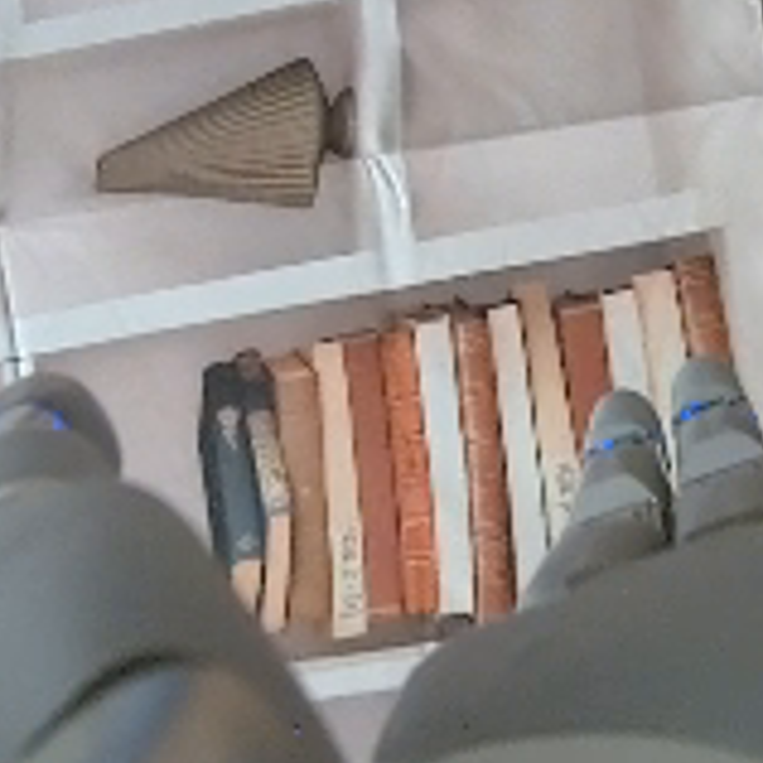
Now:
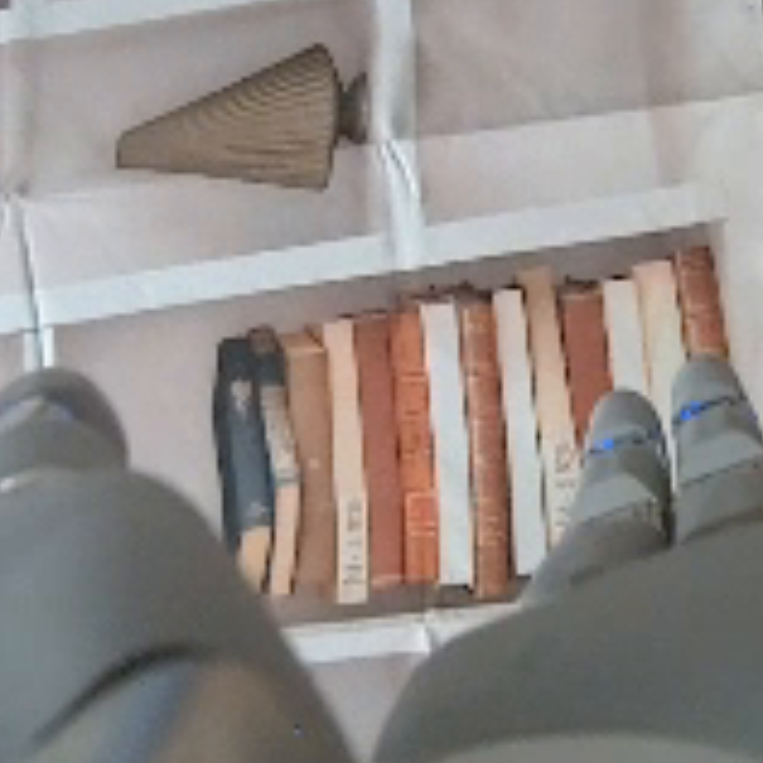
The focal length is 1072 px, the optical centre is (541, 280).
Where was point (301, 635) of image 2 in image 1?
[300, 669]
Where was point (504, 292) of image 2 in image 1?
[500, 307]
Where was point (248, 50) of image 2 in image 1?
[230, 66]
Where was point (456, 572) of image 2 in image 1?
[456, 601]
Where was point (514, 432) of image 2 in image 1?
[513, 453]
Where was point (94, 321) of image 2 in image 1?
[73, 349]
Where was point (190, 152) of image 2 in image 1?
[172, 172]
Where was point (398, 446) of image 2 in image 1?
[393, 472]
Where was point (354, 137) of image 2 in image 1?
[341, 152]
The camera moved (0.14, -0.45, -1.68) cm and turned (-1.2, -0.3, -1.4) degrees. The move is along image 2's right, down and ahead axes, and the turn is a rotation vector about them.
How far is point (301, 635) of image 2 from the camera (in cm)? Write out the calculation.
Match in image 1: (300, 669)
Lens distortion: small, but non-square pixels can throw off triangulation
Depth ≈ 50.4 cm
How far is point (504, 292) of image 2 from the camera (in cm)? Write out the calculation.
Match in image 1: (500, 307)
Lens distortion: small
Corrected for the turn = (500, 307) rotated by (1.2, 0.3, 1.4) degrees = (505, 284)
Disparity in y = 284 − 292 = -8 px, too small to triangulate
Depth ≈ 52.3 cm
